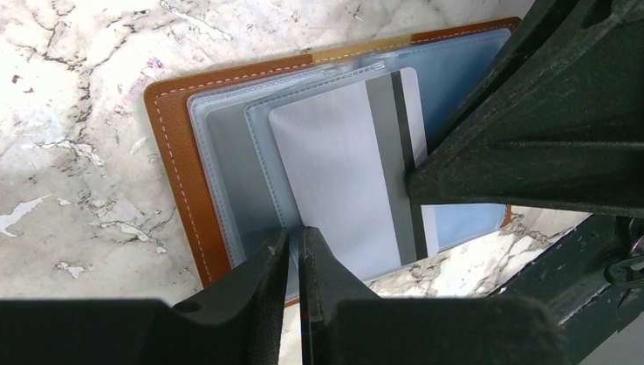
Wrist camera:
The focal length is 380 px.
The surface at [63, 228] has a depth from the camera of 12.5 centimetres.
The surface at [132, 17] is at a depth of 11.5 centimetres.
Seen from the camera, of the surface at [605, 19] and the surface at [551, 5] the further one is the surface at [551, 5].
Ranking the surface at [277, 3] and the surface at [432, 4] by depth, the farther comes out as the surface at [432, 4].
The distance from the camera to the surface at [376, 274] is 16.8 centimetres.
